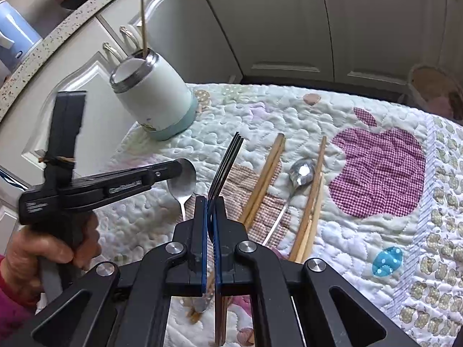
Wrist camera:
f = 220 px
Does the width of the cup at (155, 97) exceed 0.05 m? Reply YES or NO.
YES

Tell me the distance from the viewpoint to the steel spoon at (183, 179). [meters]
0.266

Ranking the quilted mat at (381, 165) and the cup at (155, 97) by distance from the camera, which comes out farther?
cup

